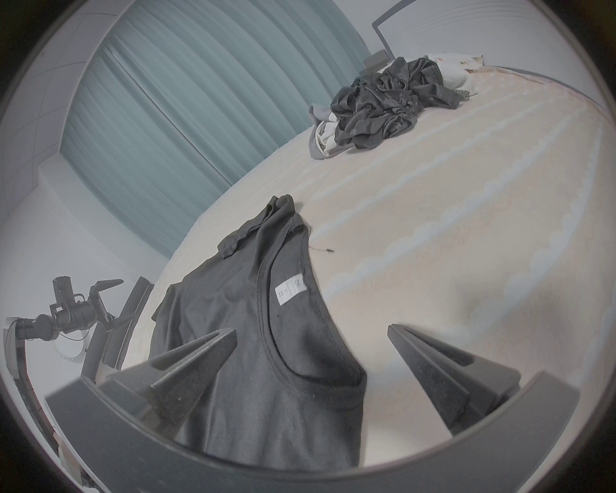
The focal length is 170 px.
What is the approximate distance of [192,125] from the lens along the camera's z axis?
3.504 feet

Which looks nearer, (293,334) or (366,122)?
(293,334)

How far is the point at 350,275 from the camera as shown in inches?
5.43

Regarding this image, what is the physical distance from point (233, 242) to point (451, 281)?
0.297 metres

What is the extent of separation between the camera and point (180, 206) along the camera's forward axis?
157.3 centimetres

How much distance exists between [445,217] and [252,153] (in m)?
1.594

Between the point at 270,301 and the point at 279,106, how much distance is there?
1530 mm

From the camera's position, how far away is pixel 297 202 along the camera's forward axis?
0.282m

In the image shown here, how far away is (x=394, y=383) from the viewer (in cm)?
7.3

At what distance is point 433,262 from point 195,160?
184.5 cm

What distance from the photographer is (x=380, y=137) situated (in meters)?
0.254

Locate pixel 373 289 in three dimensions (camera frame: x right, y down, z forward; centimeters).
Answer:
(5.0, 3.2, 11.8)

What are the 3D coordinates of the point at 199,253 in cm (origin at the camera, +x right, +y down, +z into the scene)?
(-35.5, 2.1, 48.7)

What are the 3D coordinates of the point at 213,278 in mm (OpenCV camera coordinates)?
(-170, 56, 273)

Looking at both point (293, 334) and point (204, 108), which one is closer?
point (293, 334)

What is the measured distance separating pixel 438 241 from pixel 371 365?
0.334 ft

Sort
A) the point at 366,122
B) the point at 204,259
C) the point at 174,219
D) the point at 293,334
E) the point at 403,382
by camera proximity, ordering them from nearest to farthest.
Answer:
the point at 403,382 < the point at 293,334 < the point at 366,122 < the point at 204,259 < the point at 174,219

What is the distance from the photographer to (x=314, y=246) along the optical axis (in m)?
0.186

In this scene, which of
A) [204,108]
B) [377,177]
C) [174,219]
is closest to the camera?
[377,177]

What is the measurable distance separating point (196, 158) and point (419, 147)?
1757 millimetres

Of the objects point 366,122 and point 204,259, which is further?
point 204,259

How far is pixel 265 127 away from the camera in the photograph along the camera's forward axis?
47.25 inches

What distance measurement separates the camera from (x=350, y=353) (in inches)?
3.90
